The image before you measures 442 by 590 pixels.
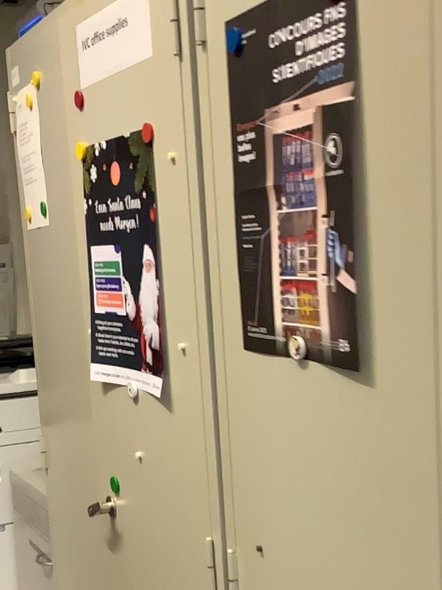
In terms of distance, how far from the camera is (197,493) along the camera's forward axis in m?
1.43

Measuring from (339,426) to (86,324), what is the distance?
2.67 feet

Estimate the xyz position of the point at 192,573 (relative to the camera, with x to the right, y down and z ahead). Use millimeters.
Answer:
(-45, 442, 1471)

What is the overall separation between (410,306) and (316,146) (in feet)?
0.77

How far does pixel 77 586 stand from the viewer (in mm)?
1997

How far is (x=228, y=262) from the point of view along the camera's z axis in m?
1.26

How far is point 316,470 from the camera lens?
3.66ft

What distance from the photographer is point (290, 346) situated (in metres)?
1.13

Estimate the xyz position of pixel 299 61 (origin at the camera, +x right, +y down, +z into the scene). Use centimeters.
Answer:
(9, -26, 107)

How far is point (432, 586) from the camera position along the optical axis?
0.92 metres

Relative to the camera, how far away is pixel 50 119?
6.45ft

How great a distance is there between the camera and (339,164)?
1.03 metres

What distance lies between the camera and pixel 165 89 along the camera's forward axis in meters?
1.40

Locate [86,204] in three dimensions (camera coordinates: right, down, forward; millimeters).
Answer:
(-243, -162, 1717)
